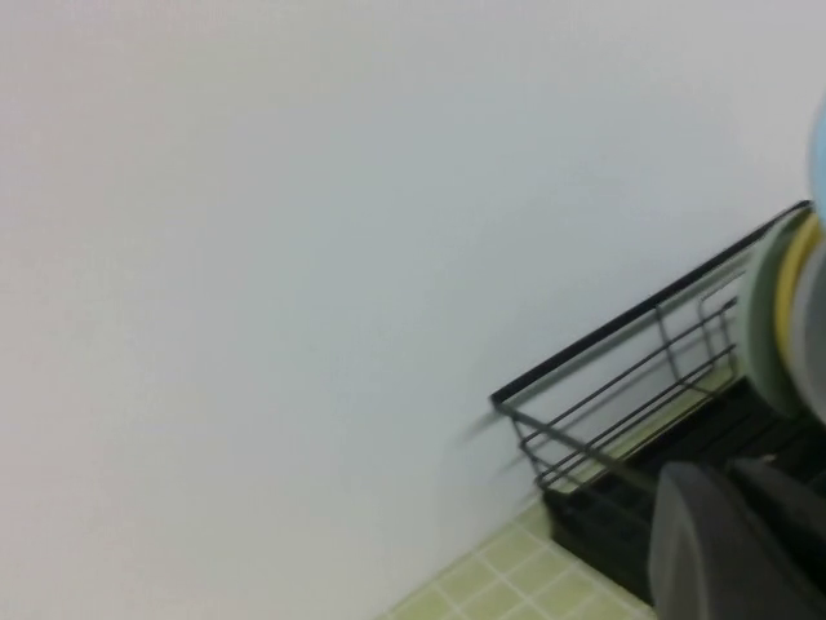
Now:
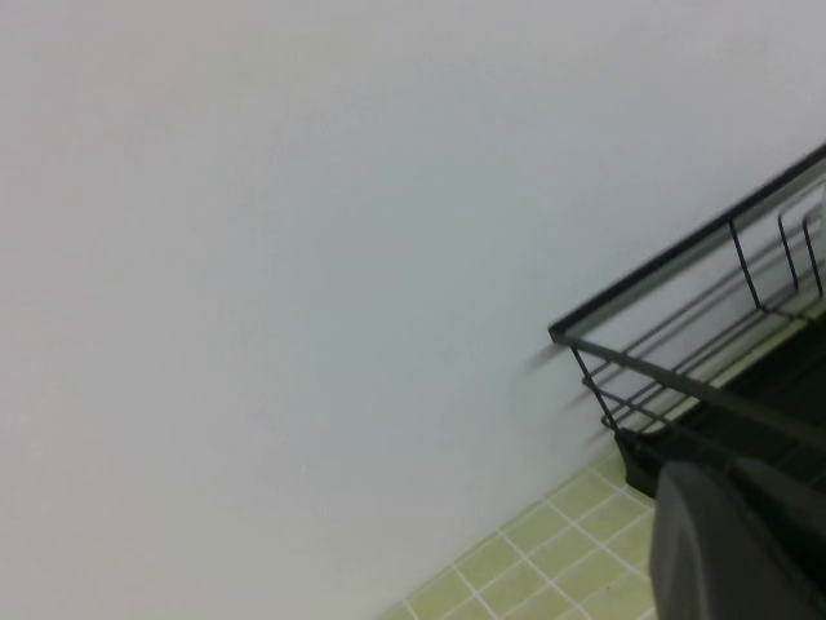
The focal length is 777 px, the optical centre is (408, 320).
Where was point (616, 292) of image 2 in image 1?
[553, 366]
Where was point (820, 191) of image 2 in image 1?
[738, 281]
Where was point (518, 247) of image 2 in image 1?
[468, 323]
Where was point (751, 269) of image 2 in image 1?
[673, 348]
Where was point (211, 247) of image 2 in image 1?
[186, 316]
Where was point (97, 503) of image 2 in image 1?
[57, 551]
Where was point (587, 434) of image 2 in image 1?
[519, 493]
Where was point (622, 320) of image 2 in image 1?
[557, 391]
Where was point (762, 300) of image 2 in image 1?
[681, 376]
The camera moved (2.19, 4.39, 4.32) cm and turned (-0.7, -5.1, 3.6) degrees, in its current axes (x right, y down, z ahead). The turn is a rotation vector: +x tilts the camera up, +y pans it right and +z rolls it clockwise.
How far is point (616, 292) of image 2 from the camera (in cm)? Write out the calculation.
In image 1: (553, 366)
Lens distortion: small
With the camera's turn undone = (553, 366) rotated by (0.7, 5.1, -3.6) degrees = (628, 346)
Parallax in y = 346 − 292 = 54 px
Pixels from centre = 346 − 320 = 26 px
Depth = (focal length × move down − pixels from centre × move ahead) ÷ parallax = (777 × 4.39 − 26 × 4.32) ÷ 54 = (3411.03 − 112.32) ÷ 54 = 3298.71 ÷ 54 = 61.1 cm
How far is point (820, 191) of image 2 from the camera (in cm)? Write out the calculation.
In image 1: (738, 281)
Lens distortion: small
With the camera's turn undone = (738, 281) rotated by (0.7, 5.1, -3.6) degrees = (820, 246)
Parallax in y = 246 − 191 = 55 px
Pixels from centre = 246 − 320 = -74 px
Depth = (focal length × move down − pixels from centre × move ahead) ÷ parallax = (777 × 4.39 − (-74) × 4.32) ÷ 55 = (3411.03 − (-319.68)) ÷ 55 = 3730.71 ÷ 55 = 67.8 cm
